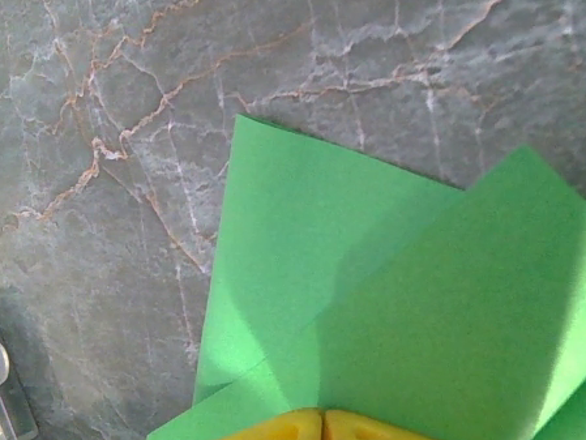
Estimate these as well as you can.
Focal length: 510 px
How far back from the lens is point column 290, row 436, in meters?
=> 0.078m
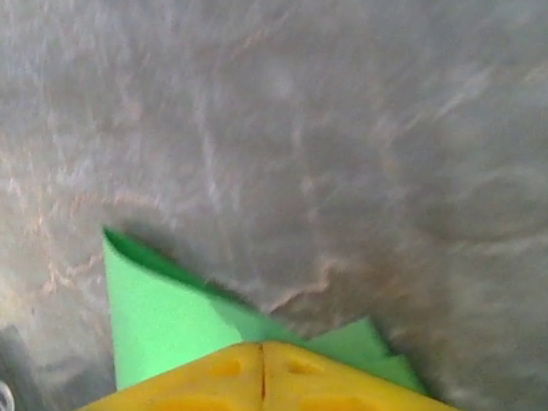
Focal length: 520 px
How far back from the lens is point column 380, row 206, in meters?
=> 0.069m
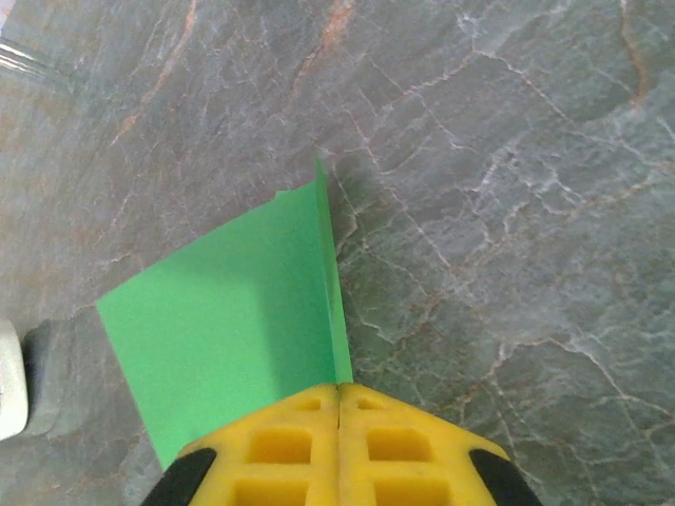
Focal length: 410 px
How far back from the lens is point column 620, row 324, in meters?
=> 0.085m
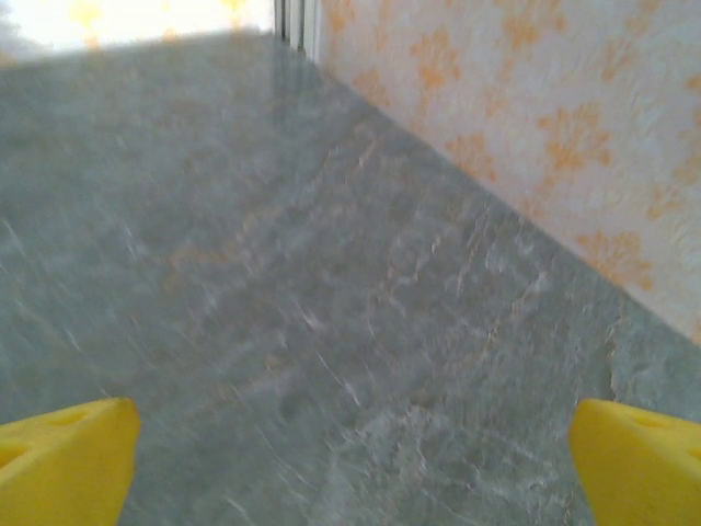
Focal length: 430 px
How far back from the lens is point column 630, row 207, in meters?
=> 0.287m
